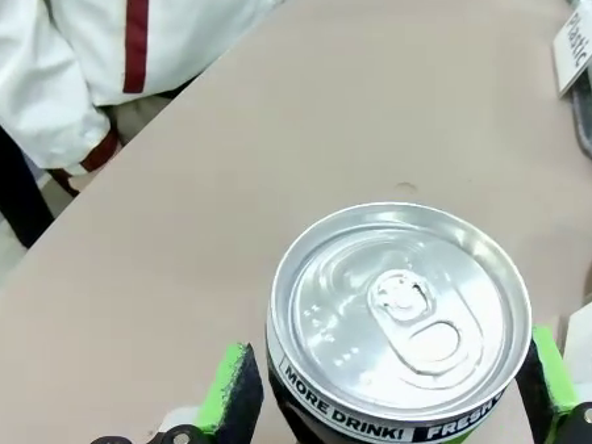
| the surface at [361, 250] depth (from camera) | 10 cm |
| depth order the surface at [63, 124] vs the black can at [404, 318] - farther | the surface at [63, 124] |
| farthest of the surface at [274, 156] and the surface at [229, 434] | the surface at [274, 156] |
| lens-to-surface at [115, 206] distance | 27 cm |
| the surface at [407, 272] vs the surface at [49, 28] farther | the surface at [49, 28] |
